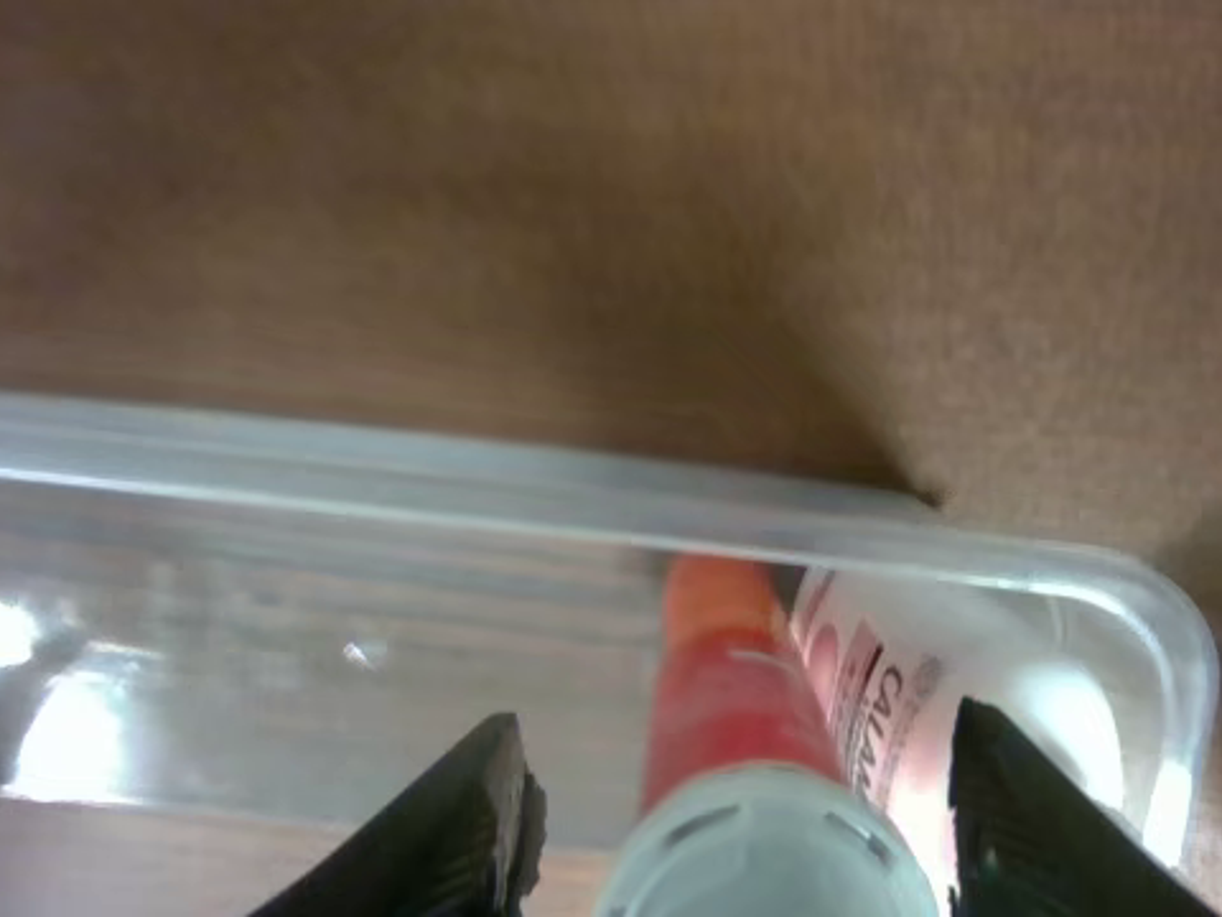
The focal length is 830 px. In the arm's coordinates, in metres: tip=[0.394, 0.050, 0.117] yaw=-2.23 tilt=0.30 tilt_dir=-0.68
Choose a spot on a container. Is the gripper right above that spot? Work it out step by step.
Container: at (332, 587)
Going straight down, the gripper lands at: (705, 528)
Offset right in the picture ~ -0.101 m
Offset up in the picture ~ -0.018 m
Picture right, in the arm's axes = (cos(yaw), sin(yaw)) = (cos(-2.23), sin(-2.23)) = (-0.612, -0.790)
Picture up, in the arm's axes = (-sin(yaw), cos(yaw)) = (0.790, -0.612)
Move = offset right * picture right + offset up * picture up = -0.101 * (-0.612, -0.790) + (-0.018) * (0.790, -0.612) = (0.048, 0.091) m
New position = tip + move = (0.394, 0.050) + (0.048, 0.091) = (0.442, 0.141) m
Length of the move = sqrt(0.048**2 + 0.091**2) = 0.103 m
Lined up (within 0.02 m)? 0.103 >= 0.02, so no
